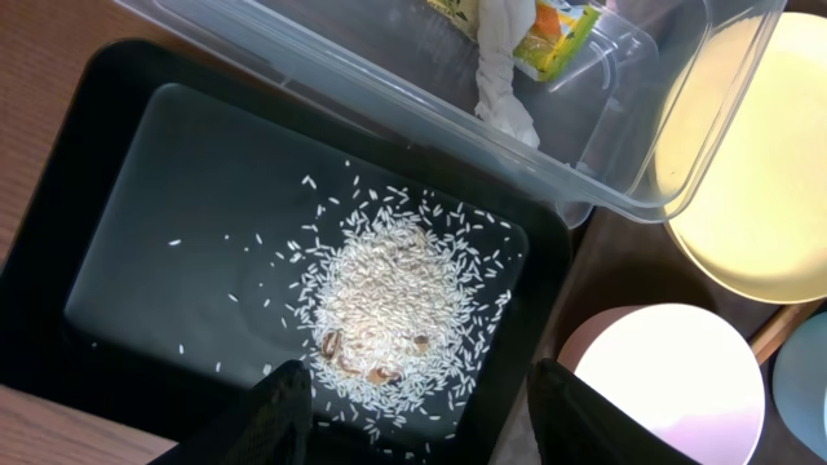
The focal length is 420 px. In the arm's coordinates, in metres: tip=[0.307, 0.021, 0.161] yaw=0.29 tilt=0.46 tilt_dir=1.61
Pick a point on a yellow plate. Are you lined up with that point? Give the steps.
Yellow plate: pixel (747, 230)
Where the gripper would land: (382, 288)
Gap right in the picture: about 0.248 m
Gap up in the picture: about 0.038 m
Picture right, in the arm's axes = (cos(yaw), sin(yaw)) = (cos(0.29), sin(0.29)) = (0.958, 0.286)
Picture up, in the arm's axes = (-sin(yaw), cos(yaw)) = (-0.286, 0.958)
Move = gap right * picture right + gap up * picture up = 0.248 * (0.958, 0.286) + 0.038 * (-0.286, 0.958) = (0.227, 0.107) m
Target = tip + move = (0.307, 0.021) + (0.227, 0.107) = (0.534, 0.128) m
Length of the move = sqrt(0.227^2 + 0.107^2) = 0.251 m
Lined up (within 0.02 m)? 0.251 >= 0.02, so no
